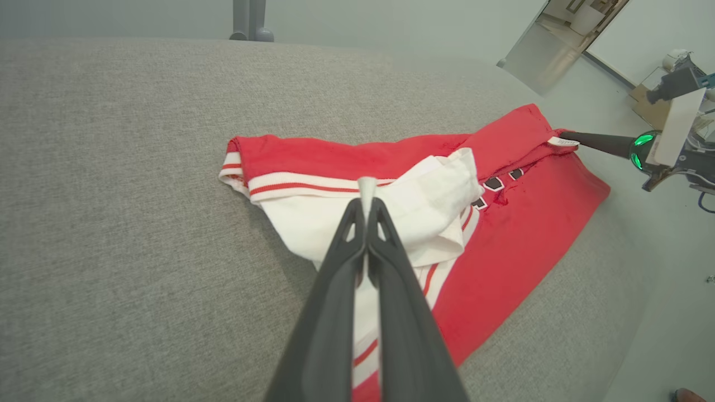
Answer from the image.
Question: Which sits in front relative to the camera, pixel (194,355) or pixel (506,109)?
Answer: When pixel (194,355) and pixel (506,109) are compared by distance to the camera, the closer is pixel (194,355).

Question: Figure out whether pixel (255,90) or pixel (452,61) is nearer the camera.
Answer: Between pixel (452,61) and pixel (255,90), the one closer to the camera is pixel (255,90).

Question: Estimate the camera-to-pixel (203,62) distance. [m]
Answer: Pixel (203,62) sits 0.258 m from the camera.

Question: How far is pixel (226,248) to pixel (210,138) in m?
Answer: A string stretched from pixel (226,248) to pixel (210,138) would measure 0.089 m.

